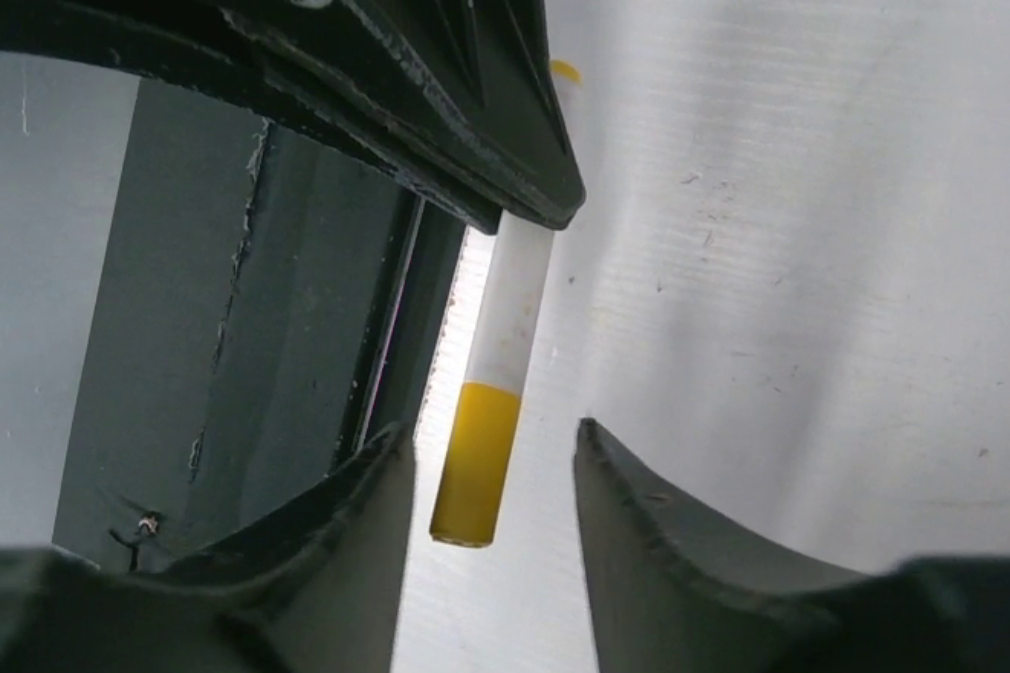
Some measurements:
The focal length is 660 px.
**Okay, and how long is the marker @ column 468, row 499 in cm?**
7.0

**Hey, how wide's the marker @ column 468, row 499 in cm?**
1.2

